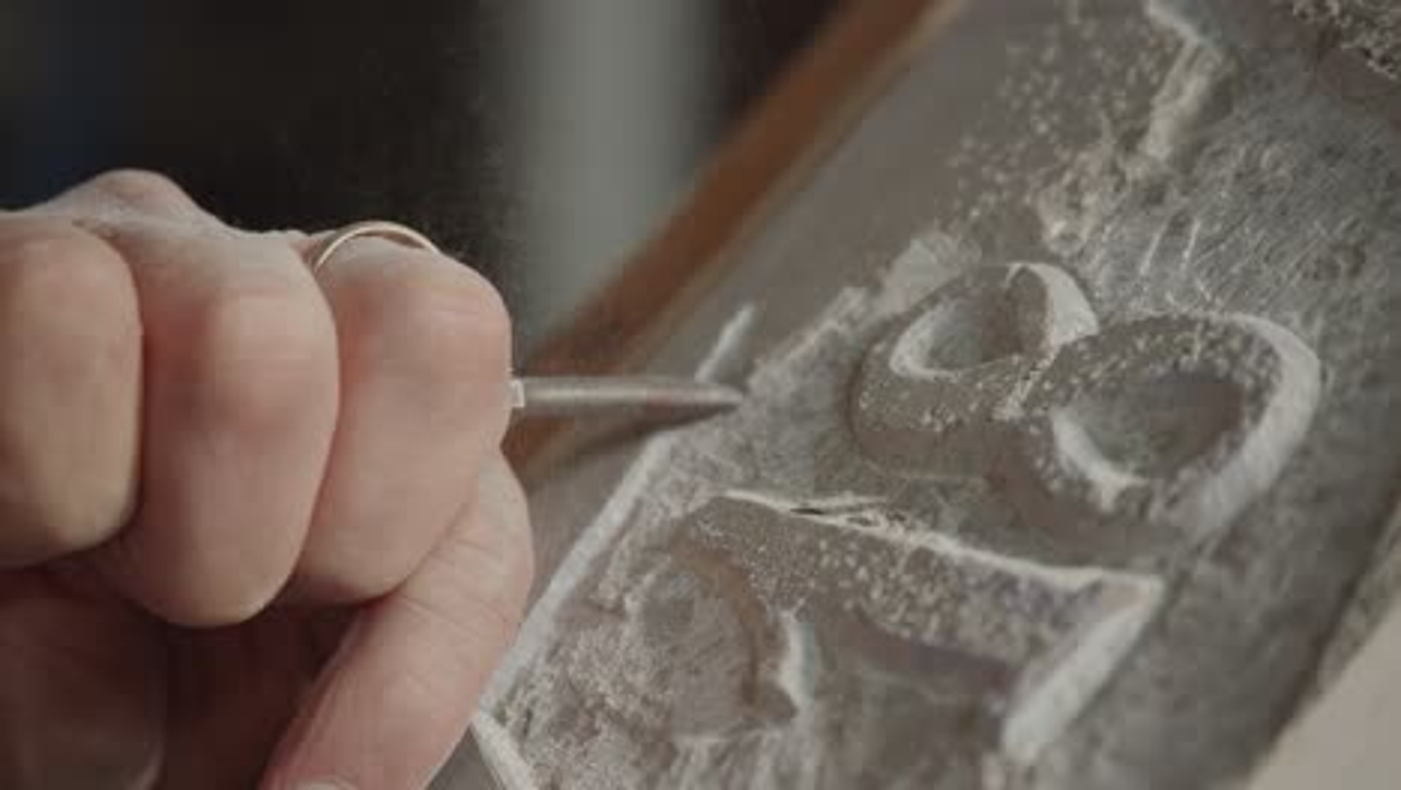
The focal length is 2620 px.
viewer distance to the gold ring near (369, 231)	0.35 metres
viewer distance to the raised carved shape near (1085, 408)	0.35 metres
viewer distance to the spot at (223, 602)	0.32 metres
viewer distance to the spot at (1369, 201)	0.36 metres
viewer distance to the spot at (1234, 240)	0.37 metres
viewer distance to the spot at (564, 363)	0.40 metres
